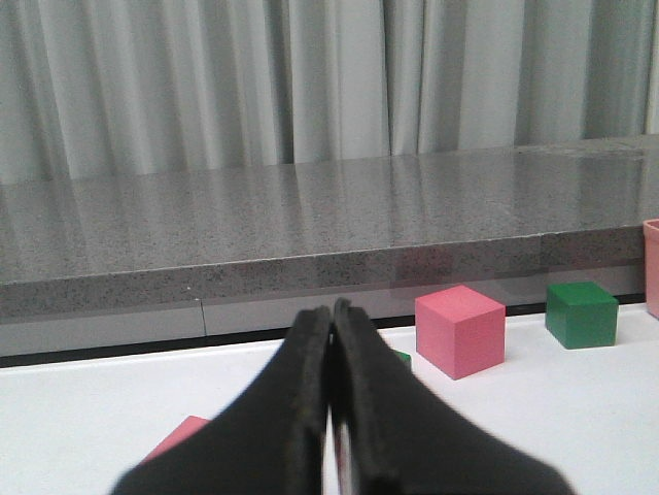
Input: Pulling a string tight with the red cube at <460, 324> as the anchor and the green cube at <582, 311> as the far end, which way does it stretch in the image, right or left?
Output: right
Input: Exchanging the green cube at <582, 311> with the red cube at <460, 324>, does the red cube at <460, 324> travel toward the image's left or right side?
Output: right
